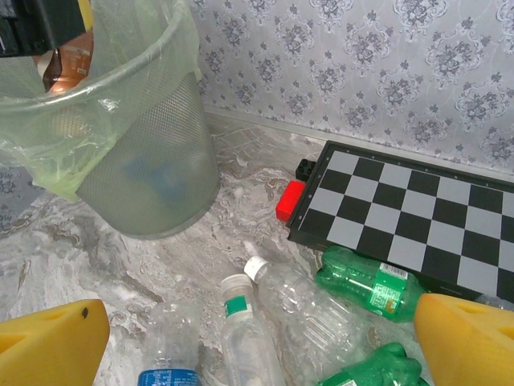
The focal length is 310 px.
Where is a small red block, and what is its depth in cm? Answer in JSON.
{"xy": [291, 195], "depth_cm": 48.3}
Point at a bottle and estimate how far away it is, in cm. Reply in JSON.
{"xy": [252, 363], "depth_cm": 37.8}
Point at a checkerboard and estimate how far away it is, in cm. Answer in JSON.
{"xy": [439, 223], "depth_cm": 41.2}
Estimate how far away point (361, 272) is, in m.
0.371
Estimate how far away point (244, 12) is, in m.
0.510
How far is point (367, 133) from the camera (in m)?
0.583
